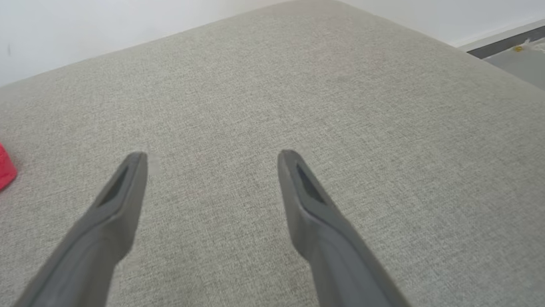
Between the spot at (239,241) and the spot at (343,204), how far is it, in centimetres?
~5.8 centimetres
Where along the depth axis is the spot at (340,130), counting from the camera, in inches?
~8.6 inches
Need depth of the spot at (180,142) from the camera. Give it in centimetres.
~21.5 centimetres
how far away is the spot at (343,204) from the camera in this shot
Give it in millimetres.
~176 millimetres
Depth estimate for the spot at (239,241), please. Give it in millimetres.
~161 millimetres
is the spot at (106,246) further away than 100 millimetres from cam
no
